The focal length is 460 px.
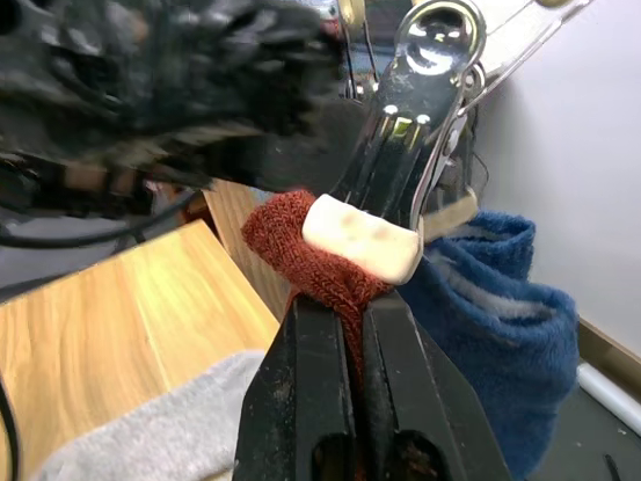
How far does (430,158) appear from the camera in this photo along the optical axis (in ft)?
0.292

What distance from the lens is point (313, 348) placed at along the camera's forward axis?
0.070 meters

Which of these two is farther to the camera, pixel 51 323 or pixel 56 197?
pixel 51 323

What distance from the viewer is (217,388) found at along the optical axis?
1.029 feet

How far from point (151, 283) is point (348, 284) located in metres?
0.417

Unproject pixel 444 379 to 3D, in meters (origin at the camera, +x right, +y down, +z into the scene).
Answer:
(0.018, 0.021, 0.068)

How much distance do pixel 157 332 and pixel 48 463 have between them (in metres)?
0.130

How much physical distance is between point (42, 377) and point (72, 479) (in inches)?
5.29

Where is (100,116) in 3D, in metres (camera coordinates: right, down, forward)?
(-0.036, -0.020, 0.072)

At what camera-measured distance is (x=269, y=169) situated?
114mm

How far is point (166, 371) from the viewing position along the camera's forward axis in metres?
0.349

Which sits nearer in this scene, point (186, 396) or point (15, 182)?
point (15, 182)

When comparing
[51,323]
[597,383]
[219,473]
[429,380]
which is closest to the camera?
[429,380]

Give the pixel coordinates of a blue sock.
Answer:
(487, 318)

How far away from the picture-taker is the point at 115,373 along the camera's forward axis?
35.8cm

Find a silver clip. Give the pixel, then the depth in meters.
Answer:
[394, 199], 0.085 meters

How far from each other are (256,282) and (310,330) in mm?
398

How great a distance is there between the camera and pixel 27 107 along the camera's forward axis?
0.234 ft

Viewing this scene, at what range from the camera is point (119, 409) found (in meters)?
0.326
